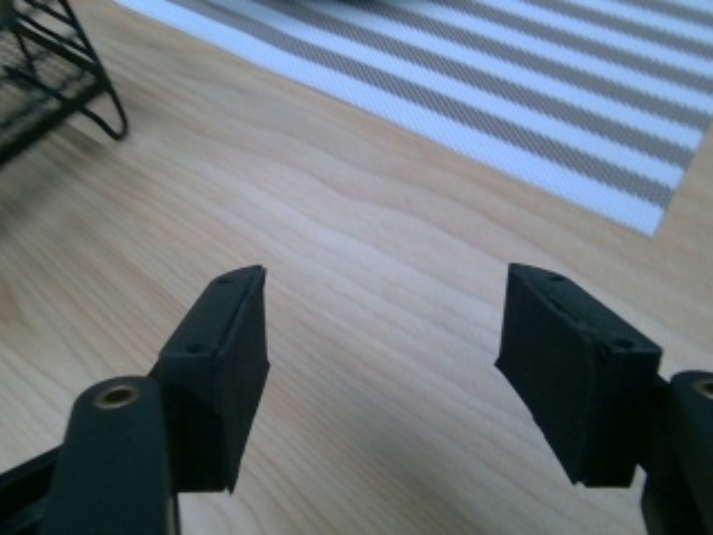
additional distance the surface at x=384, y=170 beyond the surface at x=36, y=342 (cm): 3.1
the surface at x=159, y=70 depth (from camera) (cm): 22.4
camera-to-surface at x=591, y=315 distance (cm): 7.8
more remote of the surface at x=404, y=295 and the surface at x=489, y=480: surface at x=404, y=295
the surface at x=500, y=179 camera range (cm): 18.4
